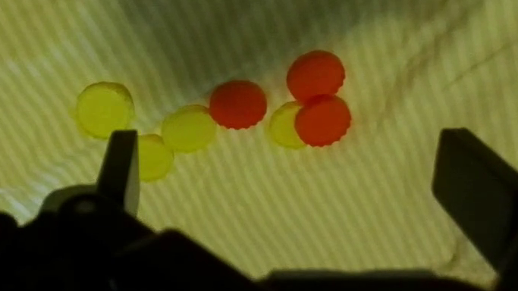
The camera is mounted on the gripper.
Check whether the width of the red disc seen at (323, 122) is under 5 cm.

Yep

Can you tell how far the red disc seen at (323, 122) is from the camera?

About 0.313 m

